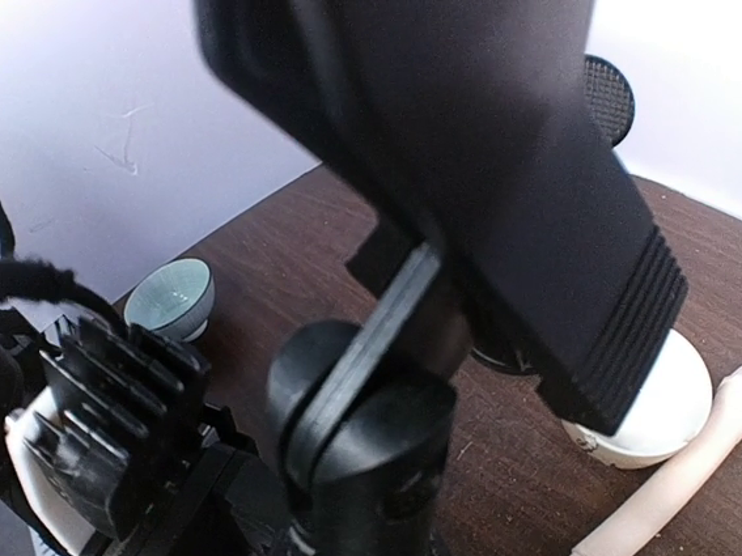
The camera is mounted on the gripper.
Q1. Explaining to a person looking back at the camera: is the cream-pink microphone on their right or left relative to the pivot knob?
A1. left

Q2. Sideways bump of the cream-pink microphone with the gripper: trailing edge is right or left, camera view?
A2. left

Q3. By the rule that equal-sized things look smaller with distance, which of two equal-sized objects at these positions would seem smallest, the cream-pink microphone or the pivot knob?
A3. the cream-pink microphone

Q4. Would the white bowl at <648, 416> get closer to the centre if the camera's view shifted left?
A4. no

